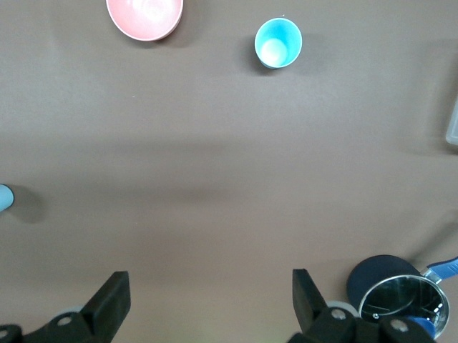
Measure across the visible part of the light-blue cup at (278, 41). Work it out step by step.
Real size: about 8.5 cm
Edges: (278, 18), (278, 67)
Apparent size = 67 - 18 = 49 px
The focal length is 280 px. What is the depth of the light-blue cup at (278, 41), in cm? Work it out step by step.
Depth = focal length * real size / apparent size = 280 * 8.5 / 49 = 48.6 cm
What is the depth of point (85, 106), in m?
0.570
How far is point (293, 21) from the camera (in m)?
0.516
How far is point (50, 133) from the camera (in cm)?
58.7
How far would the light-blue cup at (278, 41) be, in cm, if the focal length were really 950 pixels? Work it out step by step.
Depth = focal length * real size / apparent size = 950 * 8.5 / 49 = 164.8 cm
